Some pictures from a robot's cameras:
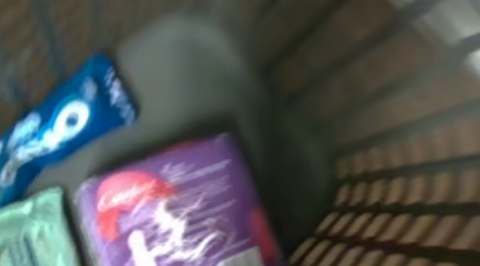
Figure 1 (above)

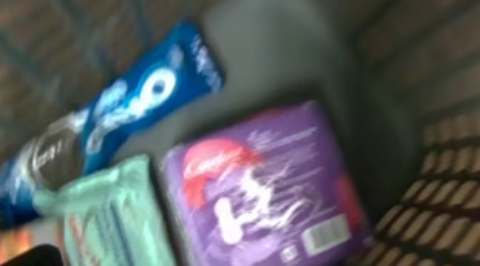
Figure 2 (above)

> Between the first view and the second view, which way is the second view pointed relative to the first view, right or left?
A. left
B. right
A.
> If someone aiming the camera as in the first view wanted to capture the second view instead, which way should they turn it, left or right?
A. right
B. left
B.
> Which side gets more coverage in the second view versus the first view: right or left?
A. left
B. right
A.
